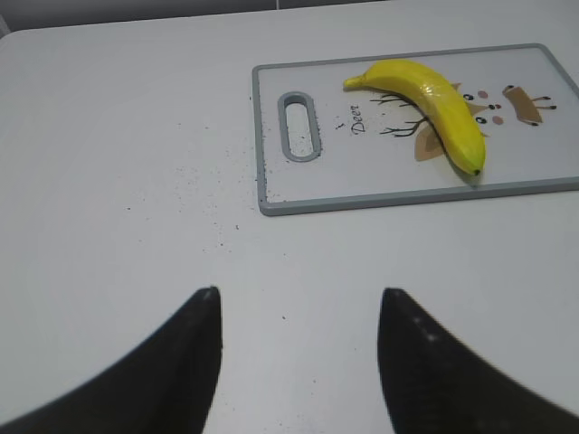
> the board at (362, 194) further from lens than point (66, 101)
nope
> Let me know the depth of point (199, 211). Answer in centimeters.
About 42.4 cm.
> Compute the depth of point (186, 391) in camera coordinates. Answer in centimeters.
Roughly 8.8 cm from the viewpoint.
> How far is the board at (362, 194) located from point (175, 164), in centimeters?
Estimated: 19.7 cm.
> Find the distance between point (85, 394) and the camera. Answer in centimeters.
Depth: 7.1 cm.
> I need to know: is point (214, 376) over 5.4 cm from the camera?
yep
